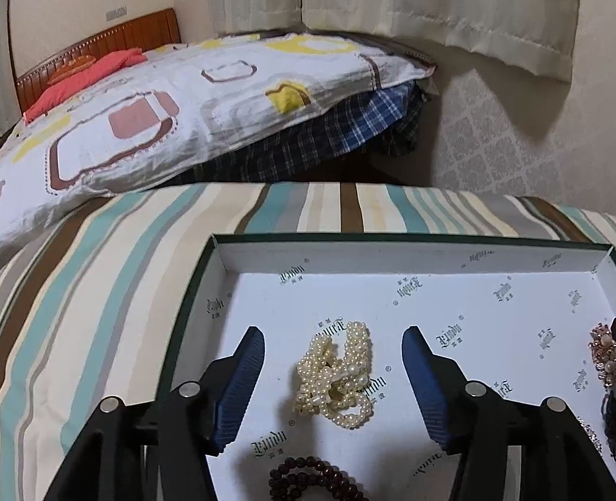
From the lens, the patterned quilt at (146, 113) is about 16.6 in away.
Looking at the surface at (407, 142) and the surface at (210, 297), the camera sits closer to the surface at (210, 297).
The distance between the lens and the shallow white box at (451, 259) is 6.8 in.
